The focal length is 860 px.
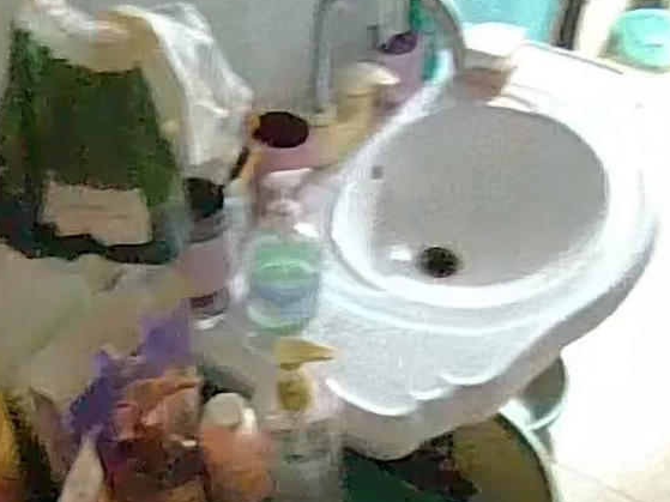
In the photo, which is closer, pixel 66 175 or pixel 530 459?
pixel 66 175

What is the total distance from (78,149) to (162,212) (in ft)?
0.292

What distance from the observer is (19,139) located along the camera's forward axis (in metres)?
0.680

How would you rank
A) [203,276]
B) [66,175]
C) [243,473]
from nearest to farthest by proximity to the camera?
[66,175], [243,473], [203,276]

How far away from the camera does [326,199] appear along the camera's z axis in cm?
106.6

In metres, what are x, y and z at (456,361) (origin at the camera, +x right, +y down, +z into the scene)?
(0.123, 0.112, 0.880)

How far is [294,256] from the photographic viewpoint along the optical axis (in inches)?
36.59

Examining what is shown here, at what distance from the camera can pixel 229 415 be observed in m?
0.810

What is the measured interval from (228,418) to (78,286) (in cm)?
19.8

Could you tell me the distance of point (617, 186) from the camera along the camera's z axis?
108.6 centimetres

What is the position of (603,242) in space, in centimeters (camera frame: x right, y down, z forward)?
(32.2, -1.0, 105.2)

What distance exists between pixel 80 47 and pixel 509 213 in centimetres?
73.8

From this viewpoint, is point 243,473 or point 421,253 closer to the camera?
point 243,473

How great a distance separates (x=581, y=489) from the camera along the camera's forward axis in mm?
1654

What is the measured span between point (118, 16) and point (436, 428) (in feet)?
1.609

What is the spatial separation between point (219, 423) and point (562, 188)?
0.644 m

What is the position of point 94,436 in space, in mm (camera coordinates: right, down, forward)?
(-197, 152, 690)

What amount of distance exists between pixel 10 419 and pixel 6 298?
0.396 ft

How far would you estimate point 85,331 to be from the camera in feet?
2.766

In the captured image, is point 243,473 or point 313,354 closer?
point 313,354

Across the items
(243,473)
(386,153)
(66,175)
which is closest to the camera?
(66,175)

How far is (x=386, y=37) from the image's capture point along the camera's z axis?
1147 mm

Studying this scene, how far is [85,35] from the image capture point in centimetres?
64.4
